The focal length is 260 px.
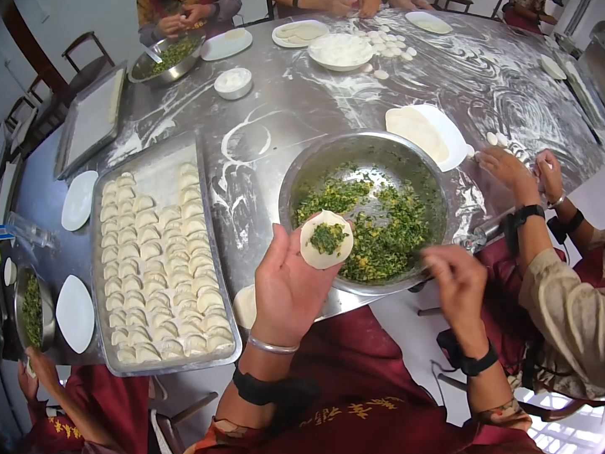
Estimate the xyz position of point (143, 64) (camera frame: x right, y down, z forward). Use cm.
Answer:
(-59.6, -57.6, 66.3)

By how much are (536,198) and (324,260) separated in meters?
0.392

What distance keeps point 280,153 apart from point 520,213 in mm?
489

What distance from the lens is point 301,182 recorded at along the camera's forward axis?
1.461 ft

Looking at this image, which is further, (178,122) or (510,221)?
(178,122)

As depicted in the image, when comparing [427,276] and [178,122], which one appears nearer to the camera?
[427,276]

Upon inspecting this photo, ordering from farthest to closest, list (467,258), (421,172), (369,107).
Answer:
(369,107)
(421,172)
(467,258)

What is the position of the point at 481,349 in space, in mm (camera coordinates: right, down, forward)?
(227, 162, 245)

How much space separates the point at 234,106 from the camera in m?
0.594

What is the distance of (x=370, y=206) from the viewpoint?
1.554ft

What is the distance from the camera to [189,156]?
544 millimetres

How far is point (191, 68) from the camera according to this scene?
67.5 cm

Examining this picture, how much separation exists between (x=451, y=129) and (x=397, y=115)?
0.137 meters

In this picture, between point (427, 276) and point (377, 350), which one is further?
point (377, 350)

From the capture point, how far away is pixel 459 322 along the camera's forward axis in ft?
0.831

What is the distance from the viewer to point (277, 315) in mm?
255

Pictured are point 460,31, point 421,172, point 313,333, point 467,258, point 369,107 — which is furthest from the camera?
point 460,31

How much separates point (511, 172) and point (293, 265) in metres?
0.434

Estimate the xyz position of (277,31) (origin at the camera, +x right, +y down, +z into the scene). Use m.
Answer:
(-0.098, -0.661, 0.688)

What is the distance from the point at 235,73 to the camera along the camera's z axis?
0.578 m

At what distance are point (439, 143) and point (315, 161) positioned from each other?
290 millimetres

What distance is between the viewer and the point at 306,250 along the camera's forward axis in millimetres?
314

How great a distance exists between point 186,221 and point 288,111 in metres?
0.342
